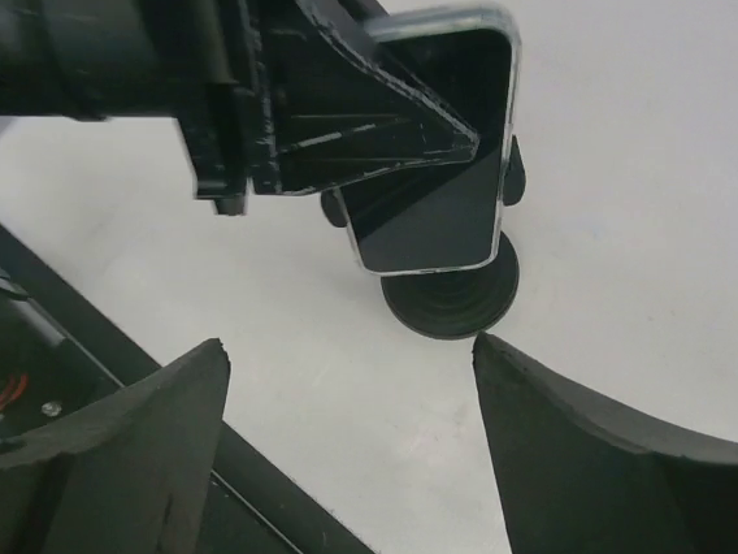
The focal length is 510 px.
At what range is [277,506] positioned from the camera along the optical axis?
0.380 m

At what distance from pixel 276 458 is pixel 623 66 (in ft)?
1.532

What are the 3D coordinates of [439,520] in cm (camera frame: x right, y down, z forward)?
(5.0, 17.3, 35.8)

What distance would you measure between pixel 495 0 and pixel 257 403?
46.8 cm

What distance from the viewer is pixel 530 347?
39.4cm

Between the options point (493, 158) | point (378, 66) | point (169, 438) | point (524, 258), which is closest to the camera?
point (169, 438)

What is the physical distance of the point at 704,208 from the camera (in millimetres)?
416

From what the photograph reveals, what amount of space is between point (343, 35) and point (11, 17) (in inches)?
3.71

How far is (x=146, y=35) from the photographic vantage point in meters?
0.143

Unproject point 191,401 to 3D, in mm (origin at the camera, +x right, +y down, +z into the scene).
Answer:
(-41, 28, 114)

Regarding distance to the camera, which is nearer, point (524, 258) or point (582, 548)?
point (582, 548)

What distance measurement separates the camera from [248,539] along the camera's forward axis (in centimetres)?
36.9

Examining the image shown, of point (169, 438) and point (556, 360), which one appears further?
point (556, 360)

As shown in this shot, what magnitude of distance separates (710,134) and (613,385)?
240mm

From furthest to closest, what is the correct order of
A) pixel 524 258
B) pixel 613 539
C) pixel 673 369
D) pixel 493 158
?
1. pixel 524 258
2. pixel 673 369
3. pixel 493 158
4. pixel 613 539

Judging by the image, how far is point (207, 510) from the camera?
381 millimetres

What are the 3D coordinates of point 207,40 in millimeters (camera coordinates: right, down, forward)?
(-46, -67, 142)

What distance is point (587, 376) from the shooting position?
379 millimetres

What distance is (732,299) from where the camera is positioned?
385 mm

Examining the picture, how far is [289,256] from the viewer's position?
45.6 centimetres

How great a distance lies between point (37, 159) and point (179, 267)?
24.3cm

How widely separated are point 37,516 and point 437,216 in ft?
0.681
